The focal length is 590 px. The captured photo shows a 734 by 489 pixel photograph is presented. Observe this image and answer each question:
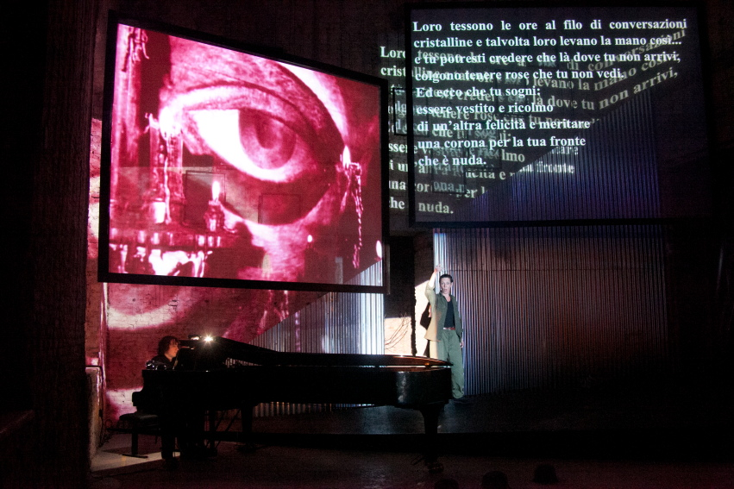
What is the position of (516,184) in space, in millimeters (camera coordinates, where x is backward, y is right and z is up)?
(-6832, 1720, 686)

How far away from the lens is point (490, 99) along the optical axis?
22.4 ft

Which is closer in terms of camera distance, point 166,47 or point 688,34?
point 166,47

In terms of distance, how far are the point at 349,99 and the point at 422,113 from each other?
108 cm

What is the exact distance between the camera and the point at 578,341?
6.93 m

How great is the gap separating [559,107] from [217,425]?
16.6 ft

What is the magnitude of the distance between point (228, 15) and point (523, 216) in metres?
4.18

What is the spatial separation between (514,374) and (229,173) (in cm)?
395

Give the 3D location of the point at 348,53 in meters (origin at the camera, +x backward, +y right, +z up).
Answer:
(-7.16, -0.23, 2.30)

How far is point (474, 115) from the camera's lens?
268 inches

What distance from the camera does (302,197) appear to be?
5.65 metres

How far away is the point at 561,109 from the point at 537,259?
1.75m

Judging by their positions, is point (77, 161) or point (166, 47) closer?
point (77, 161)

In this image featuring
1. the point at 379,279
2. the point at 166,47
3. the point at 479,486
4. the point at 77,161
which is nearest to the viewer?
the point at 77,161

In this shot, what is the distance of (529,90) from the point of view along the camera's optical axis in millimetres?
6855

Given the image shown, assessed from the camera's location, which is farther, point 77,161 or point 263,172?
point 263,172

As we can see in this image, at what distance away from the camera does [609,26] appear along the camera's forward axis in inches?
277

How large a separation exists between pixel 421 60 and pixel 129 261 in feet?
13.4

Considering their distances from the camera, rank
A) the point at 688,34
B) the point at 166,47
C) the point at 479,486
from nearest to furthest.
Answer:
1. the point at 479,486
2. the point at 166,47
3. the point at 688,34

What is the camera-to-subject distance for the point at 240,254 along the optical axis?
5270 mm

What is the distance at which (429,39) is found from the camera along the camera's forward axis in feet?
22.9

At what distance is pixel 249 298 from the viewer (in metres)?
6.40

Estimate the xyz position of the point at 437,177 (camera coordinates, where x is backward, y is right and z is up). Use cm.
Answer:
(-677, 81, 77)
